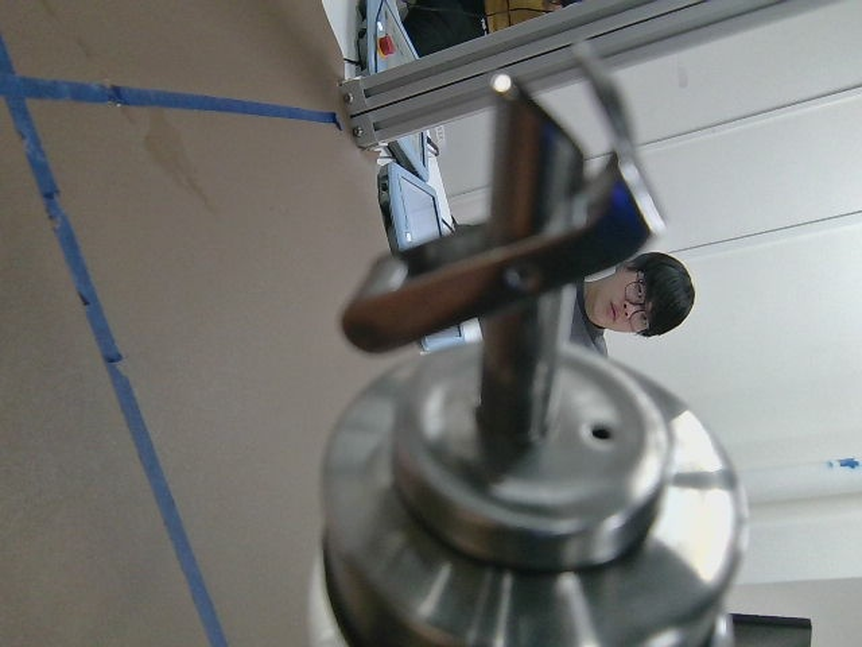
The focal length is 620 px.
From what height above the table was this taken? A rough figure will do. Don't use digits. Twenty-four centimetres
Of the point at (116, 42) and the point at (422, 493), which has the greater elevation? The point at (422, 493)
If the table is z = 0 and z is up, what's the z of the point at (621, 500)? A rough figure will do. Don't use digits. Twenty-three centimetres
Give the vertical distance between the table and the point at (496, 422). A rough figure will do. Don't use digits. Twenty centimetres
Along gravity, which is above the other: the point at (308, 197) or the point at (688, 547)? The point at (688, 547)
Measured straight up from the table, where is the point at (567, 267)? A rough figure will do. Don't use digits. Twenty-three centimetres
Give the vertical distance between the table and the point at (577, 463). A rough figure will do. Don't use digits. Twenty-two centimetres
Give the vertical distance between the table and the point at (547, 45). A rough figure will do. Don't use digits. Twenty centimetres
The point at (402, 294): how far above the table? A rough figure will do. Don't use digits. Nineteen centimetres
